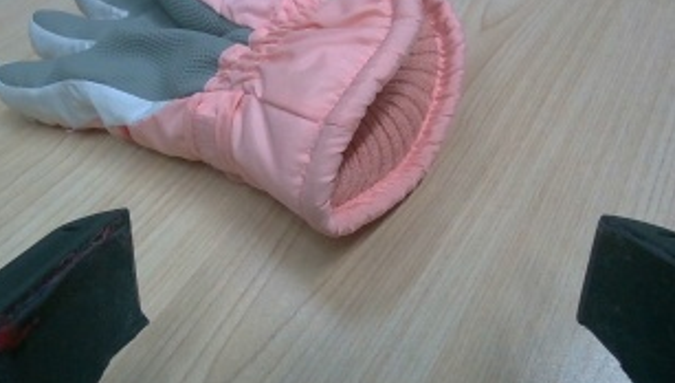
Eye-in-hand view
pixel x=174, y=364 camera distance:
12.6 centimeters
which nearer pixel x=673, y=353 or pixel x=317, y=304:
pixel x=673, y=353
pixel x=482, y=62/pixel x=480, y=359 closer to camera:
pixel x=480, y=359
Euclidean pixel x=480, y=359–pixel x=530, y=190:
6.1 centimeters
